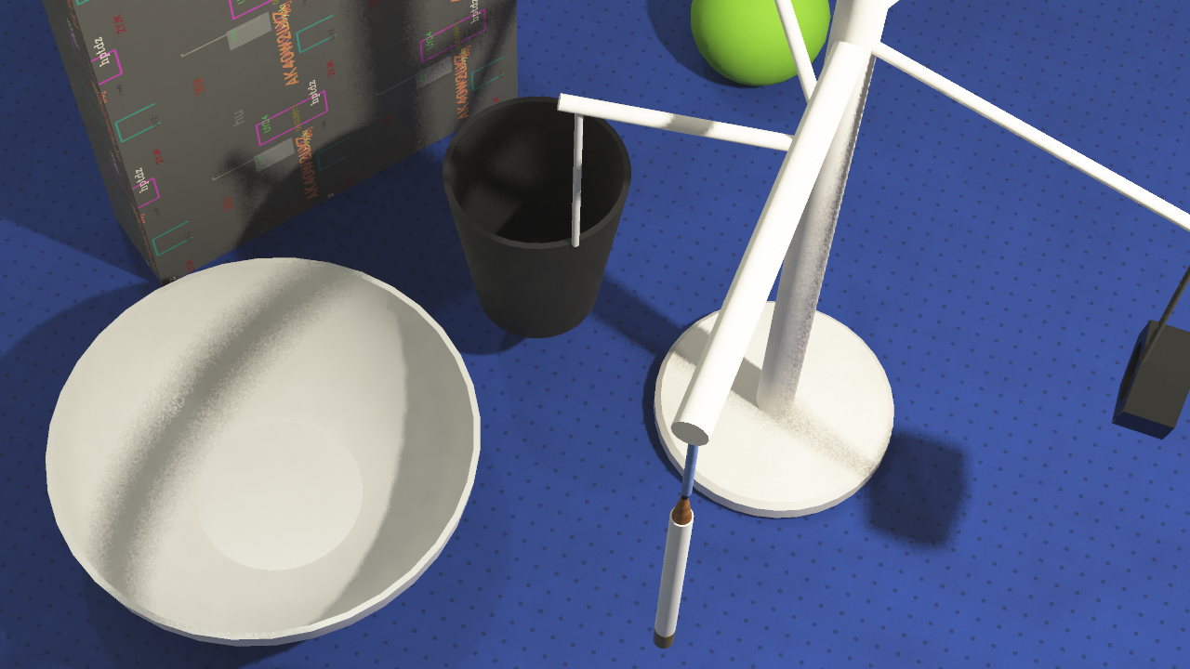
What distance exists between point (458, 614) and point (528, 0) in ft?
1.25

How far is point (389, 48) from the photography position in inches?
36.72

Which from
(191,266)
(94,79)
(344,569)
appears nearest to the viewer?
(94,79)

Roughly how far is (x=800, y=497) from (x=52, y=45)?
0.49m

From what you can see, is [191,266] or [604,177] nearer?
[604,177]

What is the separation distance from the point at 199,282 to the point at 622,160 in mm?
217

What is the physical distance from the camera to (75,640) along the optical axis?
867 millimetres

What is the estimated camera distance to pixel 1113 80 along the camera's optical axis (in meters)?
1.05

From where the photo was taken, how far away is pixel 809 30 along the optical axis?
1.00m

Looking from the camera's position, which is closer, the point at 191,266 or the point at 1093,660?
the point at 1093,660

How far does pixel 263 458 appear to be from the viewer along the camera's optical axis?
913mm

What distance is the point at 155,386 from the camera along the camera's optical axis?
2.983 feet

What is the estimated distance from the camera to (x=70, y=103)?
1028 mm

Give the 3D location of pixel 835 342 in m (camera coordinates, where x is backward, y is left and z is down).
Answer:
(-0.944, -0.121, 0.004)

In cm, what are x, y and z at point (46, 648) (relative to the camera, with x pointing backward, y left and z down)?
(-86.4, 25.3, 14.5)

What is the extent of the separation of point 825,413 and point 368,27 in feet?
0.96

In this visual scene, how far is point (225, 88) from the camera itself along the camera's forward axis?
0.88m
